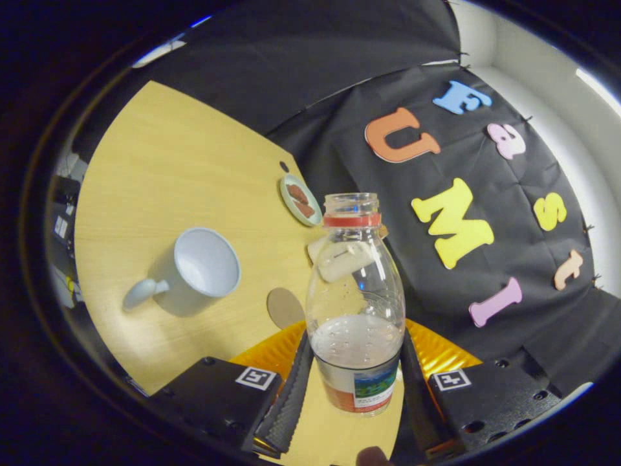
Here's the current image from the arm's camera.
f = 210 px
Tell me the distance between the point at column 292, row 243 and the point at column 192, row 151. Use centimeters.

approximately 36.6 centimeters

Tell me the distance from the viewpoint to the point at column 295, row 267. Use centimeters.

approximately 49.0 centimeters

Please compare the point at column 268, row 347 and the point at column 350, row 83 and say which is nearer to the camera.

the point at column 268, row 347

In this picture, how far from the camera is the point at column 192, row 151 in centimeters?

approximately 38.5 centimeters

At what distance from the camera does the point at column 495, row 297 appear in centimeters?

approximately 62.2 centimeters

What distance separates the point at column 295, row 267 from the point at column 268, row 347 in centimeters?

approximately 38.7 centimeters

Where along the depth axis is the point at column 292, row 301, counting from the camera in centimeters?

approximately 40.1 centimeters

